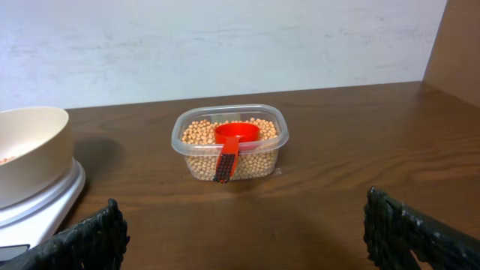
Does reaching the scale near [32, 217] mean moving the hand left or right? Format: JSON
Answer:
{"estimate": "left"}
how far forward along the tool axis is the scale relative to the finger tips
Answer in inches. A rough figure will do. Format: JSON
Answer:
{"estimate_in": 6}
